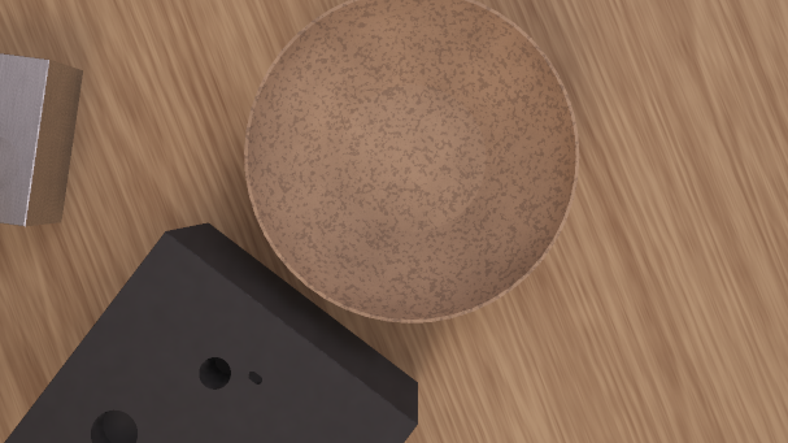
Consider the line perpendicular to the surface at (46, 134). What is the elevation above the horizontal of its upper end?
about 0 deg
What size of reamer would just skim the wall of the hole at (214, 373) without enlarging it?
about 0.6 inches
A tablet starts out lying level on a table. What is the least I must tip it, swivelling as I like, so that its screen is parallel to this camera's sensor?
about 5 deg
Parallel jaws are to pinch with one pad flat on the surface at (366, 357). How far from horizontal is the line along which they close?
about 0 deg
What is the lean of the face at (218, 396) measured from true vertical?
about 89 deg
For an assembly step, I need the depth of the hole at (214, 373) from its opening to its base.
about 0.9 inches
